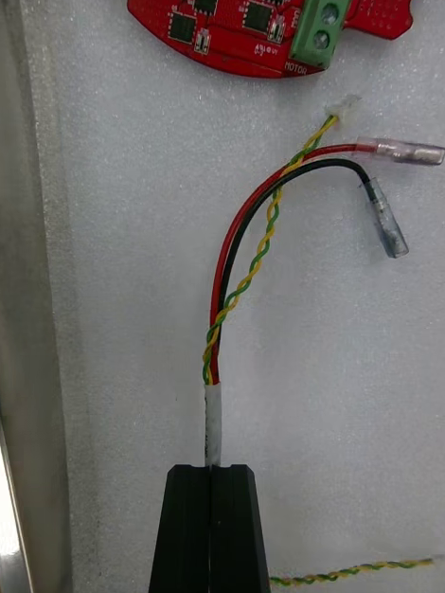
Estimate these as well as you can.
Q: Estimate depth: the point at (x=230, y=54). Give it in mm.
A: 95 millimetres
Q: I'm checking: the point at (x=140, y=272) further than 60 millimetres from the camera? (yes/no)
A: yes
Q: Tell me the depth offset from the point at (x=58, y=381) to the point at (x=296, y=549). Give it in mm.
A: 21 millimetres
